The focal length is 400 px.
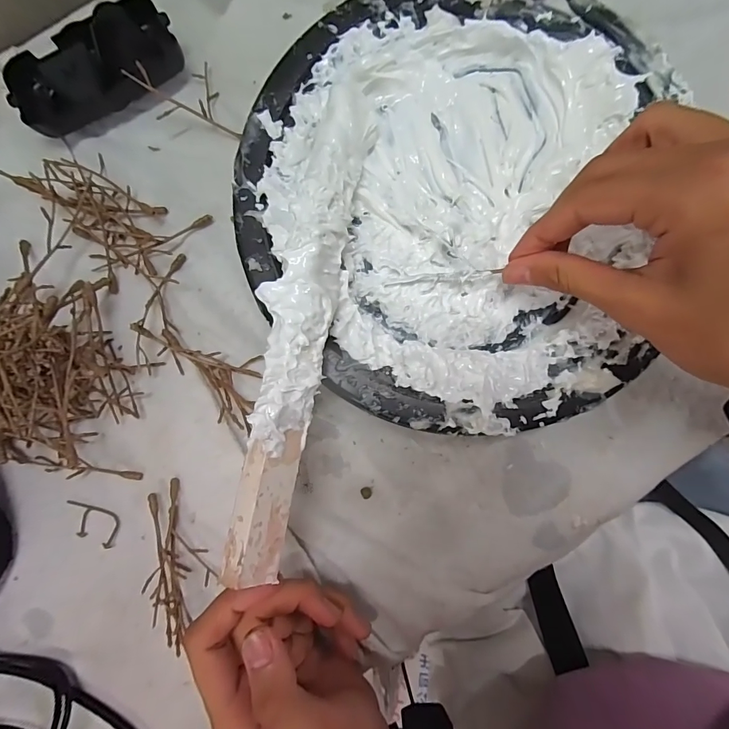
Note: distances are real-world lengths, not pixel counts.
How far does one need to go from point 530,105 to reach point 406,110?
77 mm

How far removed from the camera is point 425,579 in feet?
0.843

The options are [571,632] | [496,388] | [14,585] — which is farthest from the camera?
[571,632]

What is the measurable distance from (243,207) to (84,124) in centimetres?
15.2

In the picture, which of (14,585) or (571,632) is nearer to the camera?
(14,585)

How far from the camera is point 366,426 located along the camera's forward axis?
263 mm

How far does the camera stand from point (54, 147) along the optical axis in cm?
27.3

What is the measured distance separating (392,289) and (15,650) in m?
0.334

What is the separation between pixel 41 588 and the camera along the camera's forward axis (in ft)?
0.884

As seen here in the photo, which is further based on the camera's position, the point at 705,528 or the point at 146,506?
the point at 705,528

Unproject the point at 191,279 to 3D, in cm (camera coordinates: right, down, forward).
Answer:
(-11.6, -5.7, 27.0)

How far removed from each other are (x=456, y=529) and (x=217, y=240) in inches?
9.79

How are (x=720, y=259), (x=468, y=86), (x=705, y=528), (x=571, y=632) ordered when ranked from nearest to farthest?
(x=720, y=259) < (x=468, y=86) < (x=571, y=632) < (x=705, y=528)

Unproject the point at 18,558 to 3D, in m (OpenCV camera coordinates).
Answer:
(-0.227, 0.127, 0.272)

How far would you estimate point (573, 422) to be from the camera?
26.2 centimetres

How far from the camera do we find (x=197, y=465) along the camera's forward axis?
0.267 m

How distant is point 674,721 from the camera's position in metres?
0.250

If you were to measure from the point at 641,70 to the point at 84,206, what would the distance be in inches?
13.88

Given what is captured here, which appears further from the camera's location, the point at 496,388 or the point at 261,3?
the point at 261,3

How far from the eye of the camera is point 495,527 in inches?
10.21

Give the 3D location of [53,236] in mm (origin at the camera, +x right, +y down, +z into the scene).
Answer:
(-193, -80, 250)

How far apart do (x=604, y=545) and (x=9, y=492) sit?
0.441m

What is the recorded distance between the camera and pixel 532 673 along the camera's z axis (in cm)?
31.4
